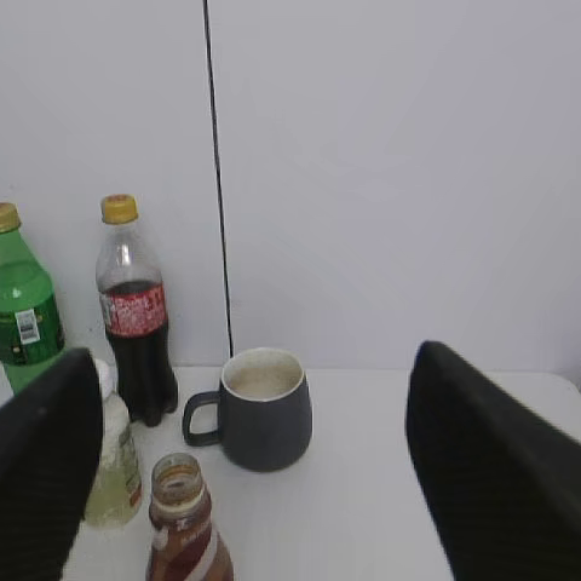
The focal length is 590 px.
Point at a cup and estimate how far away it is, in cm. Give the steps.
Location: (272, 435)
Opposite edges: (232, 460), (278, 350)
Apparent size = sqrt((278 - 232)**2 + (460 - 350)**2) = 119 px
Physical size ~ 10.8 cm
Distance = focal length * physical size / apparent size = 590 * 10.8 / 119 = 53.5 cm
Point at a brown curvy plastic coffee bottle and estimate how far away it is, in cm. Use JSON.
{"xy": [189, 551], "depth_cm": 34.7}
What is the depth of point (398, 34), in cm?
50.9
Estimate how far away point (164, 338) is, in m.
0.572
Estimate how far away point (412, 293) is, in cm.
62.1
